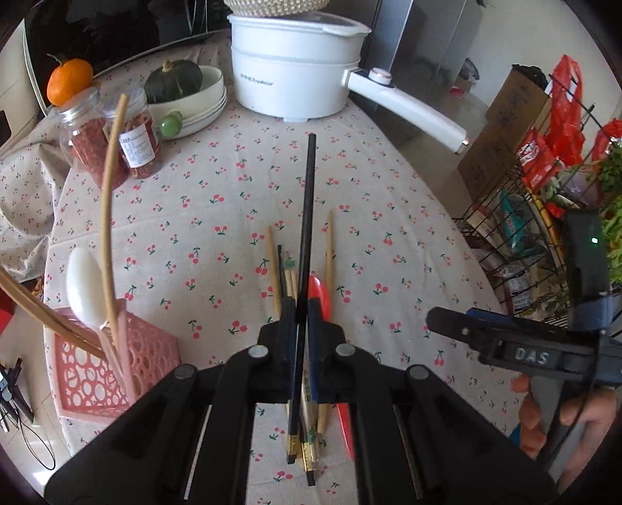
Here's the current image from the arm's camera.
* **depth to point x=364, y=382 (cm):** 6.0
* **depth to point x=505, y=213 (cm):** 29.7
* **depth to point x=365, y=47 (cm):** 37.8
